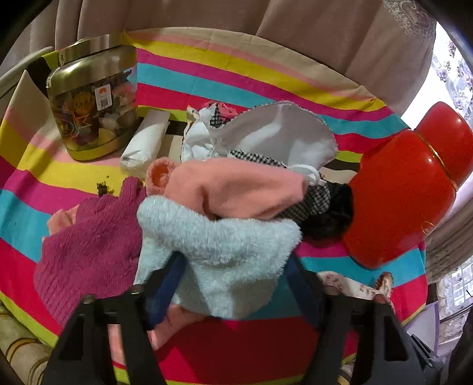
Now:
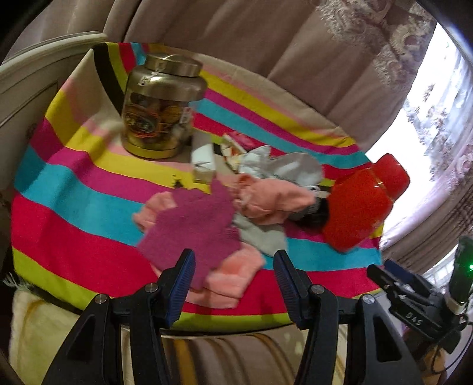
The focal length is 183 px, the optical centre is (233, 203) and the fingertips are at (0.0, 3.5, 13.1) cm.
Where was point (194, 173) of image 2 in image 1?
[124, 169]
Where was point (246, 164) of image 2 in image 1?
[195, 142]
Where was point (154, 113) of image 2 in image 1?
[67, 109]
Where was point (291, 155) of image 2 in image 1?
[259, 113]
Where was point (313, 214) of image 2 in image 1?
[323, 215]
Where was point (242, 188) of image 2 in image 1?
[158, 186]
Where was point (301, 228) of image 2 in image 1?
[303, 239]
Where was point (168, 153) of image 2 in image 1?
[107, 148]
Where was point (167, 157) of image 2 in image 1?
[109, 153]
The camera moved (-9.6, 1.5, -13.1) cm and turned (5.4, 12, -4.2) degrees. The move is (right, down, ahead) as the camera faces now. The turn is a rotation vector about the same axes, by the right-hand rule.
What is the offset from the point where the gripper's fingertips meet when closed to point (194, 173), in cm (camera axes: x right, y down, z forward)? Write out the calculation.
In image 1: (124, 169)
Lens distortion: too large to triangulate
Estimated depth ~ 28.7 cm
Right of the camera ~ -6.4 cm
Down from the camera ~ -4.9 cm
From the fingertips = (right, down, depth) - fingertips = (-6.4, -4.9, 28.7) - (0.0, 3.5, 13.1) = (-6.4, -8.4, 15.6) cm
Is that point where the fingertips would close? no
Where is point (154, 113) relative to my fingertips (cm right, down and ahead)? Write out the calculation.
In image 1: (67, 109)
Lens distortion: too large to triangulate
Estimated depth ~ 22.5 cm
Right of the camera ~ -11.5 cm
Down from the camera ~ -13.1 cm
From the fingertips = (right, down, depth) - fingertips = (-11.5, -13.1, 22.5) - (0.0, 3.5, 13.1) = (-11.5, -16.6, 9.4) cm
Is that point where the fingertips would close? no
